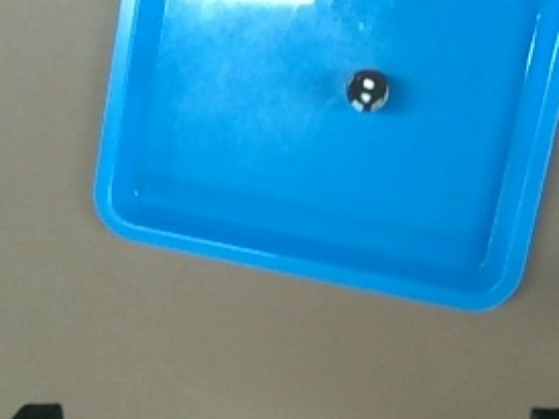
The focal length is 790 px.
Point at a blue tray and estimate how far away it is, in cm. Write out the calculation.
Pixel: (246, 149)
Edges: (114, 59), (551, 144)
Apparent size = sqrt((551 - 114)^2 + (144 - 59)^2) = 445 px
Real size: about 33.3 cm
Distance from the camera = focal length * real size / apparent size = 790 * 33.3 / 445 = 59.1 cm
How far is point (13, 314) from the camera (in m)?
0.653
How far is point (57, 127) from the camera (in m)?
0.630
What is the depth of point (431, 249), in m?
0.624
